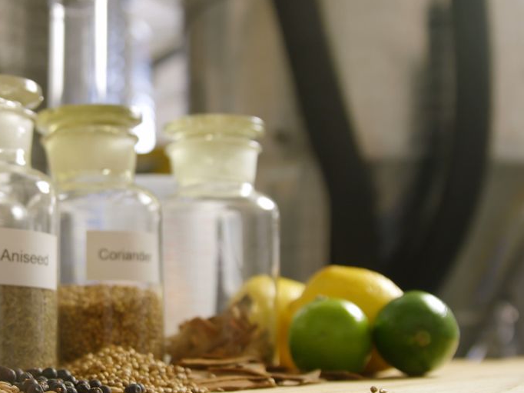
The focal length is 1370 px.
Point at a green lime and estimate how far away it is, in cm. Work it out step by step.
Pixel: (416, 333)
Edge pixels: (374, 326), (457, 340)
Apparent span = √((457 − 374)² + (340 − 326)²) = 84 px
Real span ≈ 5.7 cm
Depth = focal length × real span / apparent span = 1370 × 5.7 / 84 = 93.0 cm
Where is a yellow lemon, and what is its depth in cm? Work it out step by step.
Pixel: (352, 291)
Edge pixels: (314, 275), (379, 311)
Apparent span = √((379 − 314)² + (311 − 275)²) = 74 px
Real span ≈ 5.4 cm
Depth = focal length × real span / apparent span = 1370 × 5.4 / 74 = 100.0 cm
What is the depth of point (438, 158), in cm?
122.7
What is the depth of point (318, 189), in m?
1.258
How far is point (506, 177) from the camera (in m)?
1.235
